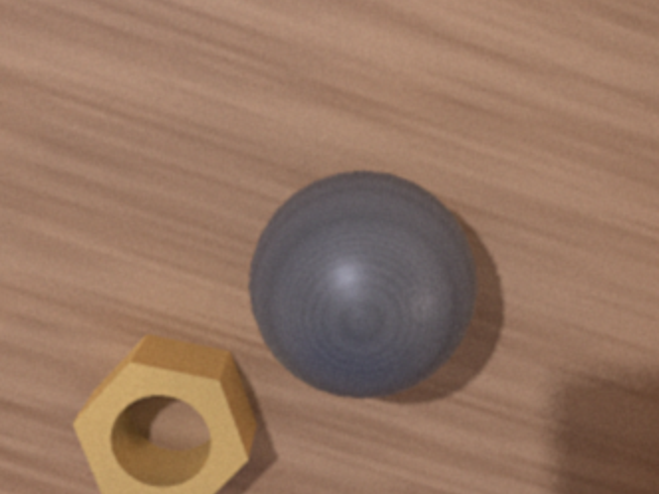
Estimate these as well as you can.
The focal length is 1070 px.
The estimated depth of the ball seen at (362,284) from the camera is 0.15 m.
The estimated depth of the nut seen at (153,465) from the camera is 0.19 m.
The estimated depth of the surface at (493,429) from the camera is 0.19 m.
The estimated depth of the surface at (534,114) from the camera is 0.18 m.
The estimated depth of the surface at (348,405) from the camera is 0.19 m.
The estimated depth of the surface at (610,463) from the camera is 0.19 m.
